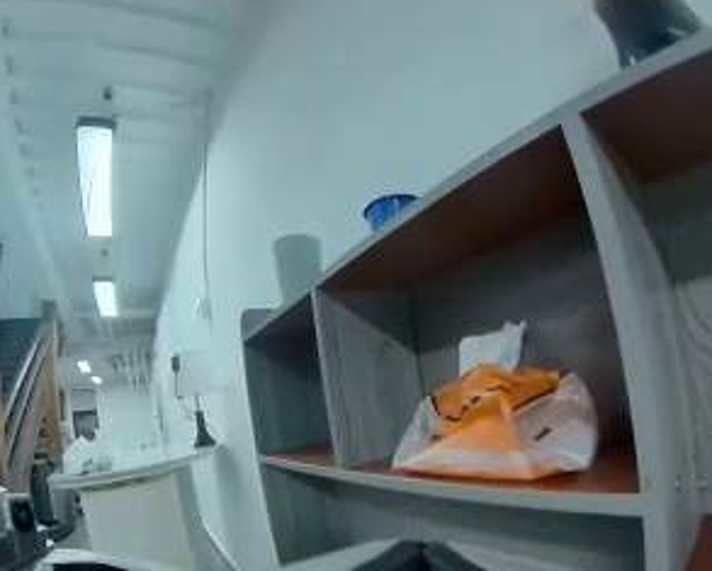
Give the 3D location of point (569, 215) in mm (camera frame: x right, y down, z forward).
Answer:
(183, -68, 289)

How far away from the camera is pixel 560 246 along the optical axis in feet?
0.995

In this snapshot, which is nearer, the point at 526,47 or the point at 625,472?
the point at 625,472

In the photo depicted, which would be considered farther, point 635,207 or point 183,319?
point 183,319

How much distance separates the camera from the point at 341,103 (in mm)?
685

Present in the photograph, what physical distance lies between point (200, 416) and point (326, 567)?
1439 mm

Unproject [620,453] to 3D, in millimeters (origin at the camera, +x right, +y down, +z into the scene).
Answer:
(189, 116, 200)

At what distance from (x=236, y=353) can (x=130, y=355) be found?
3886 mm

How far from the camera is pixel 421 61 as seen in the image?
1.625 feet

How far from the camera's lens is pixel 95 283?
332.3 cm

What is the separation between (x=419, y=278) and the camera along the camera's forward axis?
430 millimetres

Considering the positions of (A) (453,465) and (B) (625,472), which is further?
(A) (453,465)

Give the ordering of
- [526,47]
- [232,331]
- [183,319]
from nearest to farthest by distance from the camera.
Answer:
[526,47] < [232,331] < [183,319]

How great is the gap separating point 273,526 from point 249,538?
83.3 cm

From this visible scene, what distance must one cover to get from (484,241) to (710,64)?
237mm

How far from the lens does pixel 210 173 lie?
176.0 cm

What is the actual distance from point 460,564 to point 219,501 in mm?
1902

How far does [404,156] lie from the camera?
510 millimetres

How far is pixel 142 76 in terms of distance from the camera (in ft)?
6.098

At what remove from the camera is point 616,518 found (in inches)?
8.47

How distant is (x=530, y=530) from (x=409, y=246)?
1.013 ft

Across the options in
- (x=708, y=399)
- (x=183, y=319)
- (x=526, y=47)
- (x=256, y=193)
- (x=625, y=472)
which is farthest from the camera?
(x=183, y=319)

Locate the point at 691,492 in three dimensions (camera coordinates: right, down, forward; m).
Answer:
(0.206, 0.122, 0.144)
